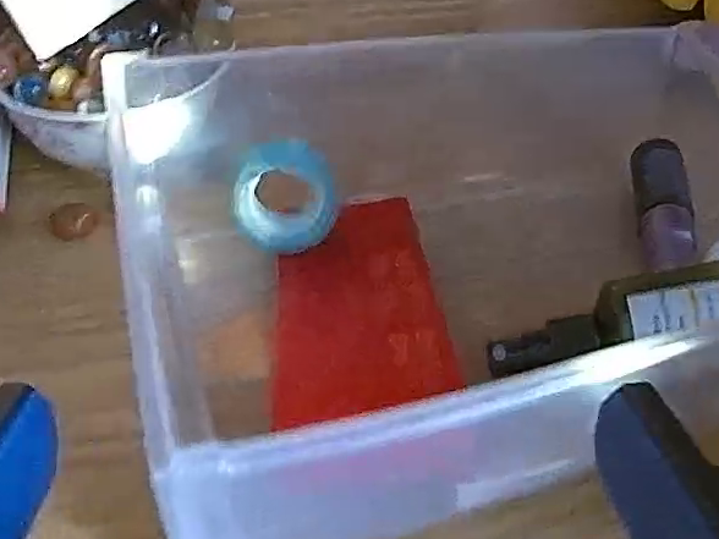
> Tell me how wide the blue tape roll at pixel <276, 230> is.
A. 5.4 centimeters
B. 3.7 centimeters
B.
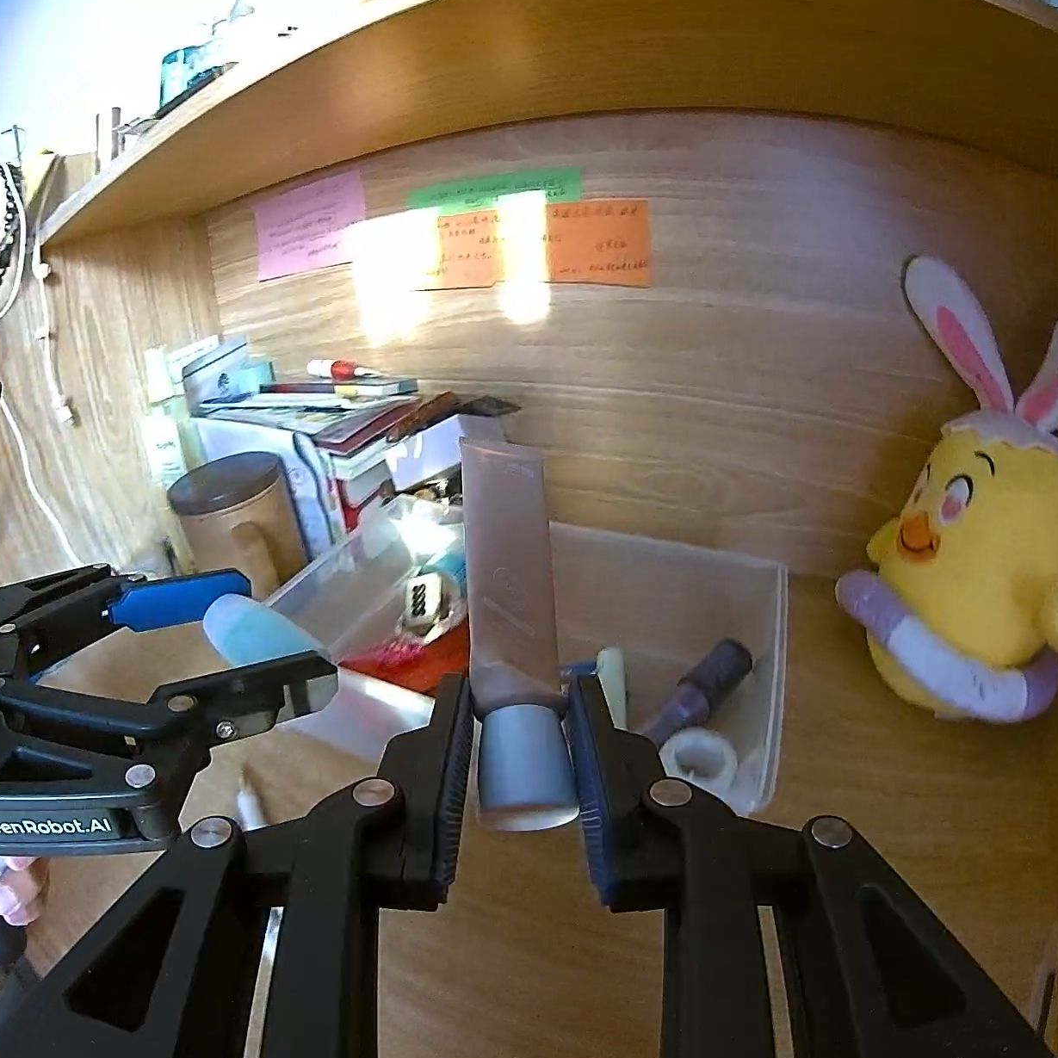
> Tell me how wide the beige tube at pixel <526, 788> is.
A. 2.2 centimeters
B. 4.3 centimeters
A.
